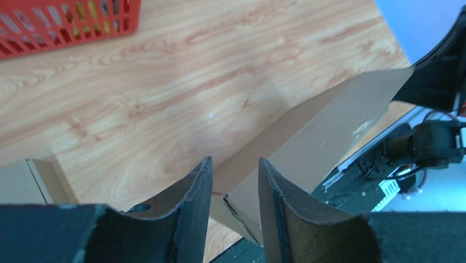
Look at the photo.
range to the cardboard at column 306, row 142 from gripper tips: 14 centimetres
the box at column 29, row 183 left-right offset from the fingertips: 25 centimetres left
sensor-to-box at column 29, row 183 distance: 28 centimetres
